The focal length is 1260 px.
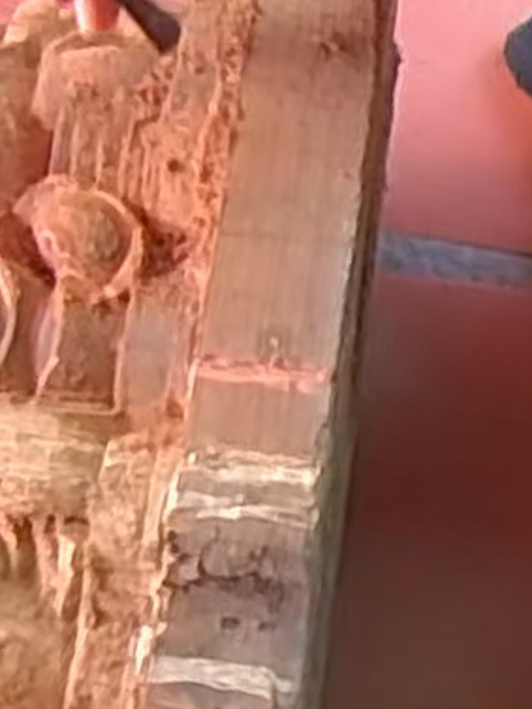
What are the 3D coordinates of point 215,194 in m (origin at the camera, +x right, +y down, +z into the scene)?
(-0.015, -0.048, 0.375)

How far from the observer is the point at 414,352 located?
1.910ft

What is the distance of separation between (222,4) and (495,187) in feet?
0.798

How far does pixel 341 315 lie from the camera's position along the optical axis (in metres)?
0.358

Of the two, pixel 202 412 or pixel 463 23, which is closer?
pixel 202 412

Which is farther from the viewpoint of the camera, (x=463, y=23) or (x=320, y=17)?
(x=463, y=23)

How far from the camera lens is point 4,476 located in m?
0.366

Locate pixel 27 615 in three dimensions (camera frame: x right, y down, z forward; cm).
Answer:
(-6.9, 7.6, 37.2)

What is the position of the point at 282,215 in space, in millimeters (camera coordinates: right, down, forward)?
(5, -41, 366)

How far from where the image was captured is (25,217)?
390 mm

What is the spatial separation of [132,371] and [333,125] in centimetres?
9.3

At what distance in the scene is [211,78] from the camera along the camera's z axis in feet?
1.278

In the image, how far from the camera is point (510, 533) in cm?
57.8

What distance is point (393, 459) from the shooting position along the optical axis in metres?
0.579

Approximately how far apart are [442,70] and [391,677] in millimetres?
286

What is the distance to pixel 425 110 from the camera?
607 mm

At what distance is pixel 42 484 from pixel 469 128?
12.93 inches

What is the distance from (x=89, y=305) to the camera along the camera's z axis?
1.229 ft

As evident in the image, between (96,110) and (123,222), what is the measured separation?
0.129 feet

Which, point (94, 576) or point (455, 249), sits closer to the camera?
point (94, 576)

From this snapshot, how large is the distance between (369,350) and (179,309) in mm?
222
